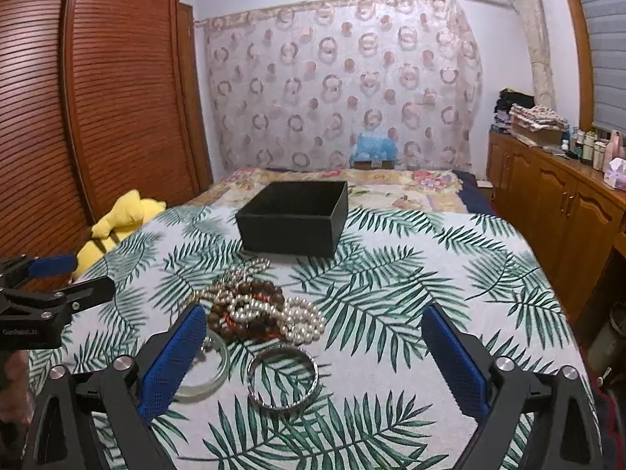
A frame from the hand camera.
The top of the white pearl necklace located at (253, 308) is 2.3 cm above the table.
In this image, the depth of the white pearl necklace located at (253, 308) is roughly 24.4 cm.
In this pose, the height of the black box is 5.8 cm.
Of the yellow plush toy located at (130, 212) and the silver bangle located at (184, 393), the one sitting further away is the yellow plush toy.
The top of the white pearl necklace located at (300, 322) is 1.5 cm above the table.
